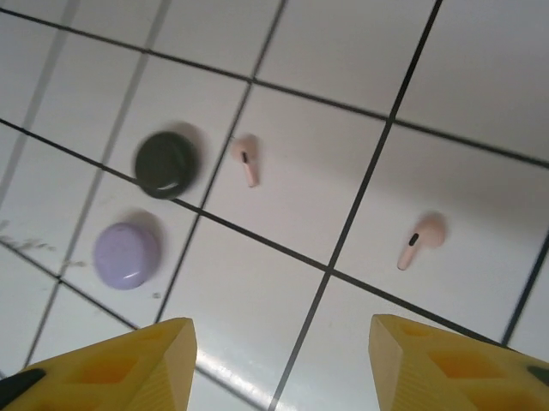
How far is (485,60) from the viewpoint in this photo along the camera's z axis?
194 mm

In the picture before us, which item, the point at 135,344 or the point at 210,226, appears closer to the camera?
the point at 135,344

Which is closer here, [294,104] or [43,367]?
[43,367]

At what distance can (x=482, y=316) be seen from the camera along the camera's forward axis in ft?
0.600

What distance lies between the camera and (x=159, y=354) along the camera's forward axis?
0.228 feet

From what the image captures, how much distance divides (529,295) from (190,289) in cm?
20.5

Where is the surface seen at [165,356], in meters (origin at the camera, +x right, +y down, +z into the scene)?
(-0.023, 0.031, 0.071)

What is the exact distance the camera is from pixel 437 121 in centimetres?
19.9

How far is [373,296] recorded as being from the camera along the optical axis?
0.201 m

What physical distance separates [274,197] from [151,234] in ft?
0.322

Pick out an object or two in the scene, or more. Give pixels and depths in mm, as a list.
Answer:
- black case [163,164]: 236 mm

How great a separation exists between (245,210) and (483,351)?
0.581 ft

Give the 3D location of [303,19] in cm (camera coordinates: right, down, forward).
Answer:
(2.0, -13.1, 23.2)

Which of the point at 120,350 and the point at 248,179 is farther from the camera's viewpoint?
the point at 248,179

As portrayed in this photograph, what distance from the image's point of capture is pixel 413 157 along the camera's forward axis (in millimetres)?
202

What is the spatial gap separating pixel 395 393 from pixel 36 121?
1.163 ft

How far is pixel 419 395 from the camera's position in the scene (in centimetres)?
6.2

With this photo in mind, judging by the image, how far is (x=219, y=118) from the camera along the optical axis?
24.5cm
